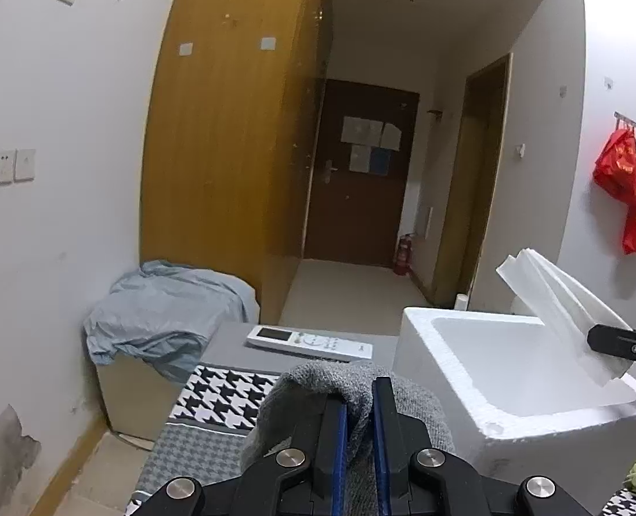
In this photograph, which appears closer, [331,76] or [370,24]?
[370,24]

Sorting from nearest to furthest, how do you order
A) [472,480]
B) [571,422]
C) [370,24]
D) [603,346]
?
[472,480]
[571,422]
[603,346]
[370,24]

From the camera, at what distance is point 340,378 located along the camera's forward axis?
105 millimetres

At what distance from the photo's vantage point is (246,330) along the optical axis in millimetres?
588

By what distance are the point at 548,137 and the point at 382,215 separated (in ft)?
8.418

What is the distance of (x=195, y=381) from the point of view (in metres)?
0.429

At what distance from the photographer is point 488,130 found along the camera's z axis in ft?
7.769

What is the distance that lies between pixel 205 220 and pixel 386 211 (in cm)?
282.2

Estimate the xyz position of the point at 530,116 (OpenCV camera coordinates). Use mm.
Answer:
(1148, -834, 1634)

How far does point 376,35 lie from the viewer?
3.297 metres

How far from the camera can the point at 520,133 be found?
1.746 meters

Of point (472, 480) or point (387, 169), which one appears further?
point (387, 169)

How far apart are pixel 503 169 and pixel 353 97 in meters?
2.257

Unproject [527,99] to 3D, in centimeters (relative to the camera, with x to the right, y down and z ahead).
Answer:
(116.6, -96.1, 166.6)

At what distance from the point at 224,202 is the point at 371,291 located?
205.5 centimetres

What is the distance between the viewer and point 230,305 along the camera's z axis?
1300 mm

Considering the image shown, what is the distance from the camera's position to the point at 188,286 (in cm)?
134.5

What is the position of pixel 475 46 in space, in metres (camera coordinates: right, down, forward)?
(1.260, -1.852, 2.446)

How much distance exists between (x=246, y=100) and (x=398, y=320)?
1943 millimetres

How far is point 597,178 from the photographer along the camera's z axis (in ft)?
3.903

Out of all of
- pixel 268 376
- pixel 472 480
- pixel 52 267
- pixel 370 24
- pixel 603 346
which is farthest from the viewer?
pixel 370 24

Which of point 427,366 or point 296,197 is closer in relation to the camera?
point 427,366

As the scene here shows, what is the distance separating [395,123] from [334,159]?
0.794 meters
